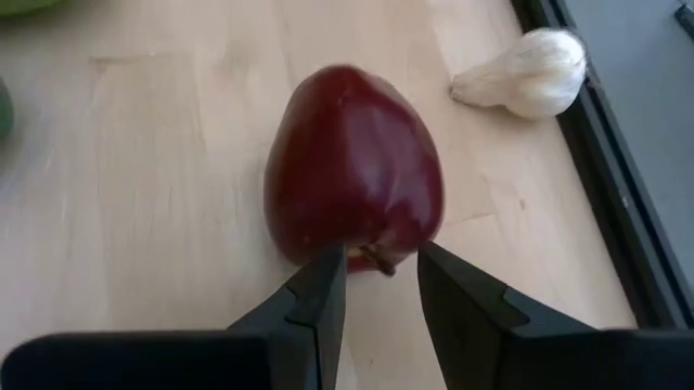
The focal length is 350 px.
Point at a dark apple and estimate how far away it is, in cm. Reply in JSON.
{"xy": [355, 179], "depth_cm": 11.3}
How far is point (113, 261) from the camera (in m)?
0.147
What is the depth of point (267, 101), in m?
0.182
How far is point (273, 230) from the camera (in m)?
0.131
